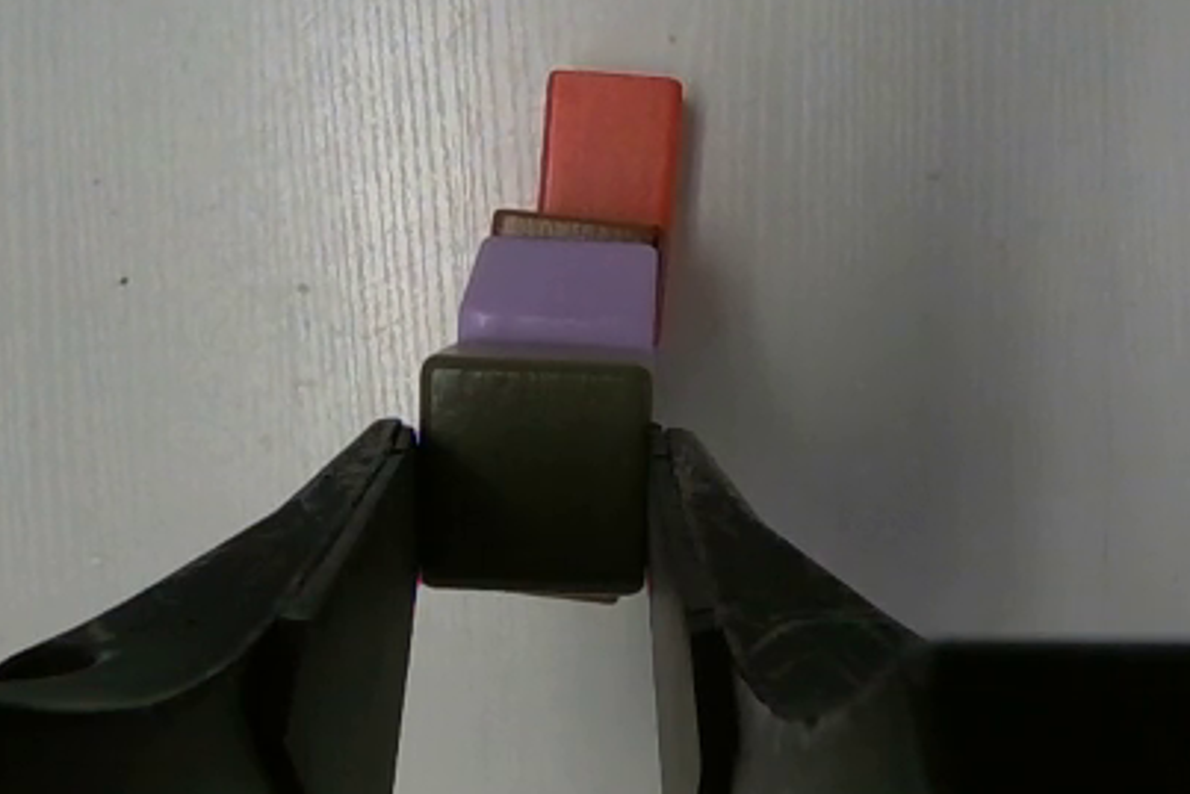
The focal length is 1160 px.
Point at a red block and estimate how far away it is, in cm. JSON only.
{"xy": [615, 128], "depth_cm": 25.7}
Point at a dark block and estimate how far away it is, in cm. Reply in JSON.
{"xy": [535, 438], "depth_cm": 14.6}
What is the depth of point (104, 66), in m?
0.29
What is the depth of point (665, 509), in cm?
12.4
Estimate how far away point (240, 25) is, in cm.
28.8
